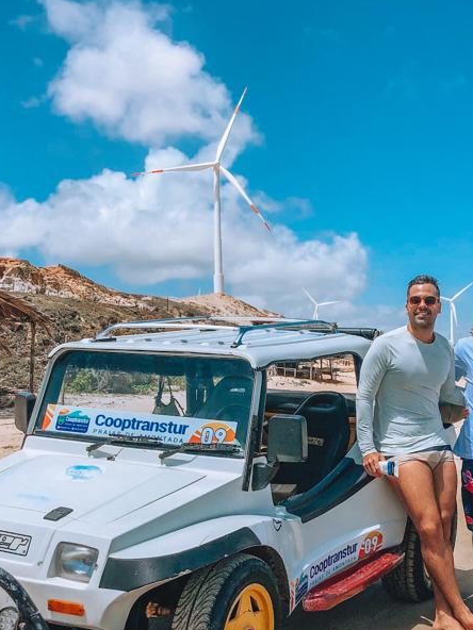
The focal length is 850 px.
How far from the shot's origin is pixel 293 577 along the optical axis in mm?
4255

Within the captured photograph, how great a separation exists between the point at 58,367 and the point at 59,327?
23912 millimetres

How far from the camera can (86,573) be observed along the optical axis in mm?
3554

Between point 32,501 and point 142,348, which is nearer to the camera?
point 32,501

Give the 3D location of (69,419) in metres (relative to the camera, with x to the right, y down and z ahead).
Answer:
(-0.94, 0.60, 4.82)

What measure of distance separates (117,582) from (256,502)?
0.97 m

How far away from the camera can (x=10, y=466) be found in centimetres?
452

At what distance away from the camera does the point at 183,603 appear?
3.69 meters

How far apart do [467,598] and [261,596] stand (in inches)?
93.4

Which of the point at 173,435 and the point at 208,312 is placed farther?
the point at 208,312

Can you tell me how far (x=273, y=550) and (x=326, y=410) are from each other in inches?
59.4

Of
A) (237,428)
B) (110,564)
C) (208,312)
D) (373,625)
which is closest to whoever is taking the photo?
(110,564)

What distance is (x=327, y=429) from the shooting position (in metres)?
5.44

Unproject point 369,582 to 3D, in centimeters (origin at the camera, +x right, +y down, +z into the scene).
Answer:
(77, 156, 479)

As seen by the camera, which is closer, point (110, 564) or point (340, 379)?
point (110, 564)

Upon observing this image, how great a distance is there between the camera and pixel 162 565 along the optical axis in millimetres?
3501

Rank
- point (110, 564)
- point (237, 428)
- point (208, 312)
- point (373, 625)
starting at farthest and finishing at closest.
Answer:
point (208, 312)
point (373, 625)
point (237, 428)
point (110, 564)

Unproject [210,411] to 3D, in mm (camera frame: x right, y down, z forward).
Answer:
(-138, 512, 4468)

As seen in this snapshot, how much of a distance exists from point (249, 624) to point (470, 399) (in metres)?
2.08

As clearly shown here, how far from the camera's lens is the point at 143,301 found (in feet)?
166

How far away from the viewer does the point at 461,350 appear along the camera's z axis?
5284 millimetres

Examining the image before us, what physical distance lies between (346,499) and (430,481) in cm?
53

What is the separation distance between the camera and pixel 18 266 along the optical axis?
54.0 meters
